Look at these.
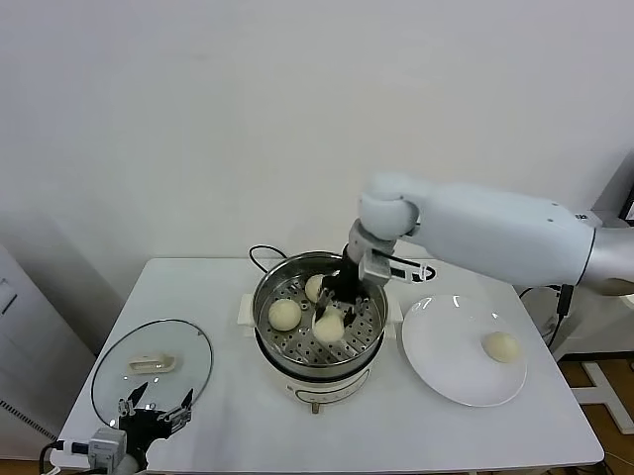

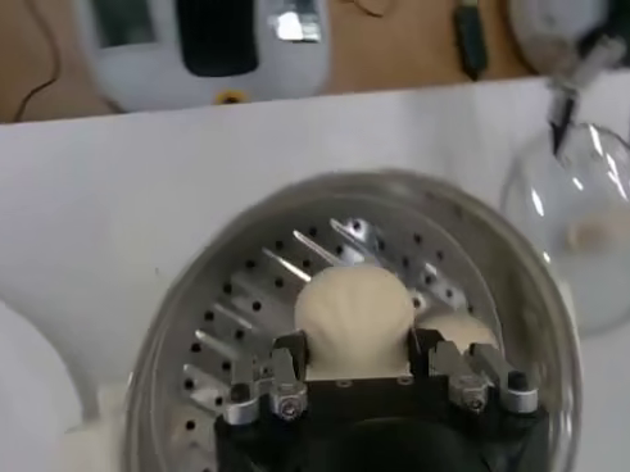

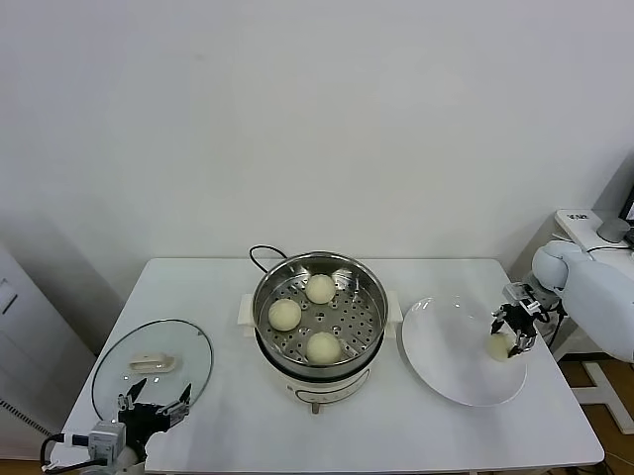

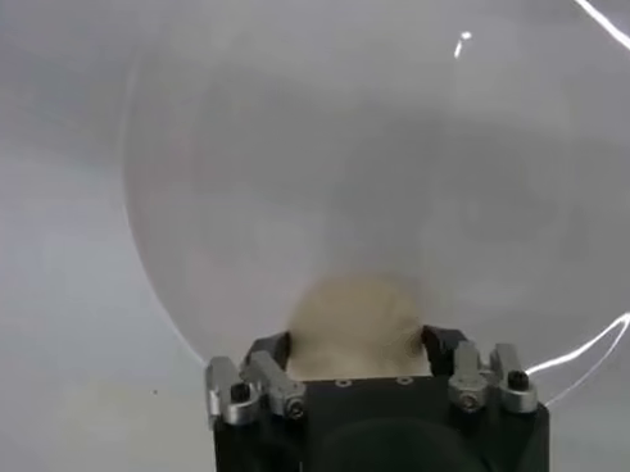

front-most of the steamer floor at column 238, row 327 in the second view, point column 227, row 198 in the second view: the steamer floor at column 238, row 327 in the second view
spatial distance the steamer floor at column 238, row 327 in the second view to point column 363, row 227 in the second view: 11.7 centimeters
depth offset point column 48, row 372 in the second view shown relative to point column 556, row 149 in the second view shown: -6.6 centimeters
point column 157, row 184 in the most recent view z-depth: 25.1 centimeters
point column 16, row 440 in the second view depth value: 38.5 centimeters
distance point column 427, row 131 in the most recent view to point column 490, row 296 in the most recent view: 10.6 centimeters
